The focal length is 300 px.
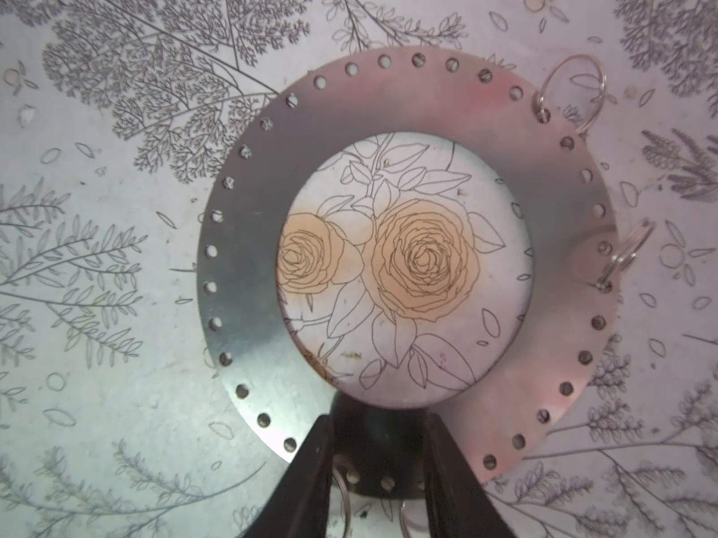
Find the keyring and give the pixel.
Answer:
(539, 106)

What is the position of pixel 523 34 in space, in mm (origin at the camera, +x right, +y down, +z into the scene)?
(57, -76, 99)

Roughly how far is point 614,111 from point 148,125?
16.1cm

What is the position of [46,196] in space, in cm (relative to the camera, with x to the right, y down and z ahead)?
(-10.8, -2.4, 11.1)

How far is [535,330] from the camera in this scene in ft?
0.324

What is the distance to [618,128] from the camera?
96 millimetres

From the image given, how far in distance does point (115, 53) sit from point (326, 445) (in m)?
0.141

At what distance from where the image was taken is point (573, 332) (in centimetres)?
9.8

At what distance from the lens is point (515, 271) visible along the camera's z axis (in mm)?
99

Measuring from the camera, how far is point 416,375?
0.102m

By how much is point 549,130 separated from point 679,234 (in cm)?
5.5

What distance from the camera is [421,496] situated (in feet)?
0.331

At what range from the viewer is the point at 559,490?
0.098 m

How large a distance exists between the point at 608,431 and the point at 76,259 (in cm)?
19.0

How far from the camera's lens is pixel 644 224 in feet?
0.314
